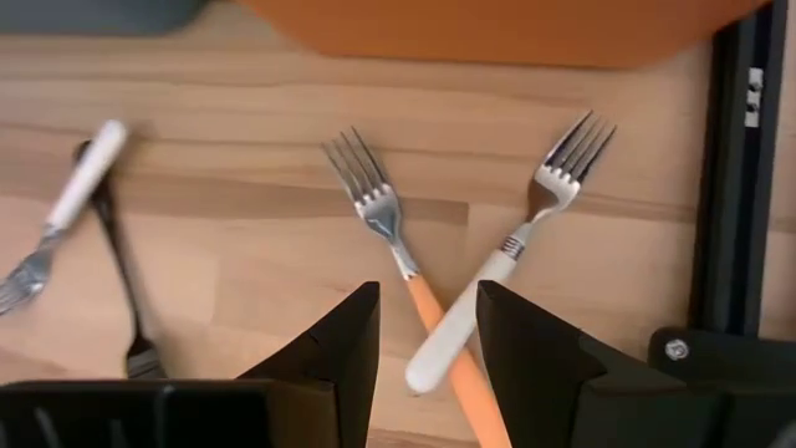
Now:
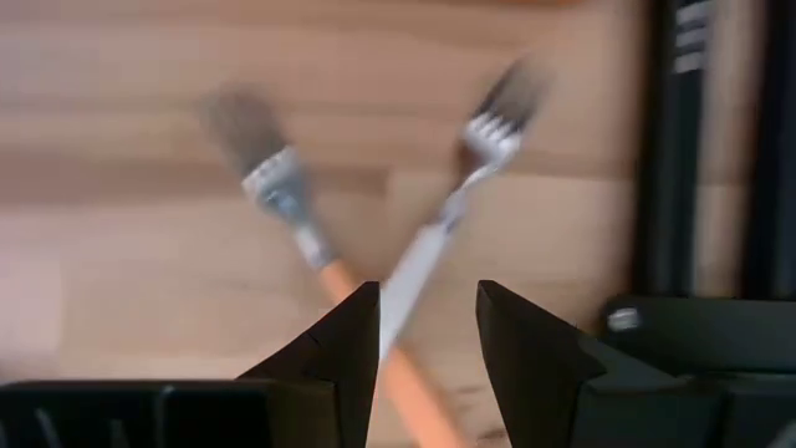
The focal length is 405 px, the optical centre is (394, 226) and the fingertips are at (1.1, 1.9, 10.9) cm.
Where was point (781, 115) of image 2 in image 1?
out of view
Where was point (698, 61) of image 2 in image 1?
[755, 120]
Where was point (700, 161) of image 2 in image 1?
[763, 209]
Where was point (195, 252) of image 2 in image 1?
[315, 259]
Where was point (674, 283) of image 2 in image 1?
[732, 322]
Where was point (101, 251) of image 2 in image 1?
[245, 253]
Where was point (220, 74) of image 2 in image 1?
[343, 122]
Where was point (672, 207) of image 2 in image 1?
[731, 250]
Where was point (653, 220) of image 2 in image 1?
[712, 262]
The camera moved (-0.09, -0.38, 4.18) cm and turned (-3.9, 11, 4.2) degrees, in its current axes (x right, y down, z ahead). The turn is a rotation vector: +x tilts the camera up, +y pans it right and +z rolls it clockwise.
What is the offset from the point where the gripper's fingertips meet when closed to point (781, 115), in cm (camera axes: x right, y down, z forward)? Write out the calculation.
Same point in image 1: out of view, so can't triangulate
Depth by eye ~ 17.5 cm
Right of the camera ~ 16.9 cm
Down from the camera ~ -4.9 cm
From the fingertips = (right, down, depth) - fingertips = (16.9, -4.9, 17.5) - (1.1, 1.9, 10.9) = (15.8, -6.8, 6.6) cm
Between the fingers? no
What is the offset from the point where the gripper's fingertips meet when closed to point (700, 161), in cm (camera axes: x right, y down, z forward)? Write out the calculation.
Same point in image 1: (763, 209)
Lens distortion: small
Without the rotation = (763, 209) rotated by (3.9, -11, -4.2) degrees = (640, 164)
Parallax in x = 640 - 700 = -60 px
Pixels from centre = 640 - 394 = 246 px
Depth = (focal length * move right - pixels from centre * move ahead) / parallax = (405 * (-0.09) - 246 * 4.18) / (-60) = (-36.45 - 1028.28) / (-60) = -1064.73 / (-60) = 17.7 cm
Right of the camera ~ 13.6 cm
Down from the camera ~ -2.9 cm
From the fingertips = (right, down, depth) - fingertips = (13.6, -2.9, 17.7) - (1.1, 1.9, 10.9) = (12.5, -4.8, 6.8) cm
Between the fingers? no
